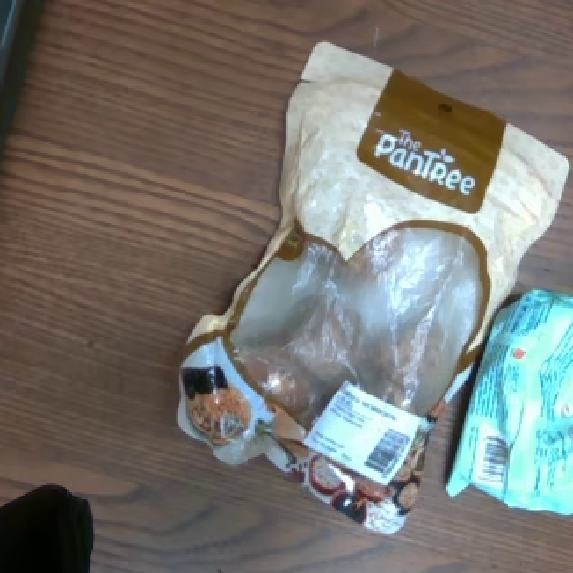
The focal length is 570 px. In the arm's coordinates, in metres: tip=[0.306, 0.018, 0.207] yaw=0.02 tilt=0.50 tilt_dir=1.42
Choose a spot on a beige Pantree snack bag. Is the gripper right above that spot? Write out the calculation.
Beige Pantree snack bag: at (324, 369)
Going straight down, the gripper lands at: (317, 401)
Gap right in the image ≈ 0.003 m
Gap up in the image ≈ 0.016 m
Image right, in the arm's axes = (cos(yaw), sin(yaw)) = (cos(0.02), sin(0.02)) = (1.000, 0.020)
Image up, in the arm's axes = (-sin(yaw), cos(yaw)) = (-0.020, 1.000)
Move = gap right × image right + gap up × image up = 0.003 × (1.000, 0.020) + 0.016 × (-0.020, 1.000) = (0.003, 0.016) m
Target = tip + move = (0.306, 0.018) + (0.003, 0.016) = (0.309, 0.034) m
Length of the move = √(0.003² + 0.016²) = 0.016 m
Lined up (within 0.02 m)? 0.016 < 0.02, so yes
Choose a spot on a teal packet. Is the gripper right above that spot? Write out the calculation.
Teal packet: at (566, 340)
Going straight down, the gripper lands at: (317, 401)
Gap right in the image ≈ 0.125 m
Gap up in the image ≈ 0.032 m
Image right, in the arm's axes = (cos(yaw), sin(yaw)) = (cos(0.02), sin(0.02)) = (1.000, 0.020)
Image up, in the arm's axes = (-sin(yaw), cos(yaw)) = (-0.020, 1.000)
Move = gap right × image right + gap up × image up = 0.125 × (1.000, 0.020) + 0.032 × (-0.020, 1.000) = (0.124, 0.035) m
Target = tip + move = (0.306, 0.018) + (0.124, 0.035) = (0.430, 0.053) m
Length of the move = √(0.124² + 0.035²) = 0.129 m
Lined up (within 0.02 m)? 0.129 ≥ 0.02, so no
